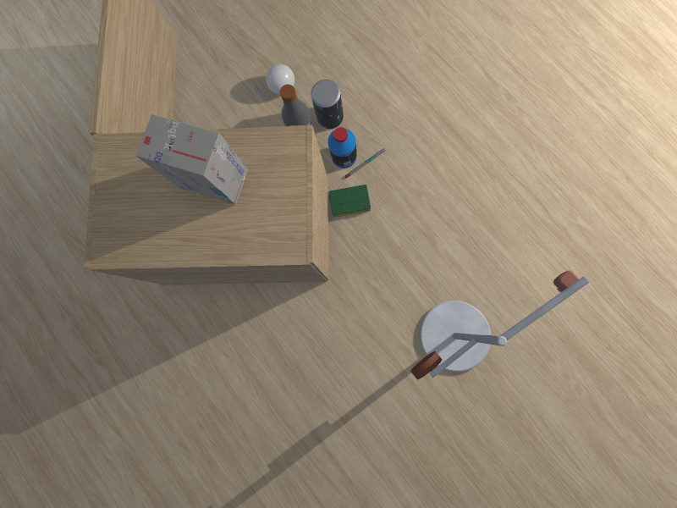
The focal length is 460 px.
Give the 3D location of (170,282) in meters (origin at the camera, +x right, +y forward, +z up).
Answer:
(-0.379, 1.044, -0.064)

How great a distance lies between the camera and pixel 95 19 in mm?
1229

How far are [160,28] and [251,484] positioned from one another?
1072 millimetres

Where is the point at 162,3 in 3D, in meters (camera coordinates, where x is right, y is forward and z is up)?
(-0.464, 1.223, 0.660)

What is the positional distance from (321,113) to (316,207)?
0.315 metres

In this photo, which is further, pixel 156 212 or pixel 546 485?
pixel 546 485

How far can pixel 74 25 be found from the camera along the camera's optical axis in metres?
1.231

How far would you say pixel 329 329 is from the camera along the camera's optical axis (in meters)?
1.062

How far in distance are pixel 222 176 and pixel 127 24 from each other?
1.629 feet

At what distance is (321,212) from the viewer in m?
0.953

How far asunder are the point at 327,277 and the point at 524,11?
2.702 feet

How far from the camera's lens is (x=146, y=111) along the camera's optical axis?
1032mm

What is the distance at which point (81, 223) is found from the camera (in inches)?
45.04

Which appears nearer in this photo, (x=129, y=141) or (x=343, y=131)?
(x=129, y=141)

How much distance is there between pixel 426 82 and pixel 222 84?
0.512 m

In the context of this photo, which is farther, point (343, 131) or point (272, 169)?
point (343, 131)

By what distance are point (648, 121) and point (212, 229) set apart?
102.3 cm

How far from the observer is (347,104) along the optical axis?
114.4 cm

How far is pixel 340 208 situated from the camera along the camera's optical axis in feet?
3.536

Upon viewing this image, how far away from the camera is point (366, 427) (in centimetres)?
102.4

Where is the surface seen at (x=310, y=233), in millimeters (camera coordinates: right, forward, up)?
(-48, 786, 35)
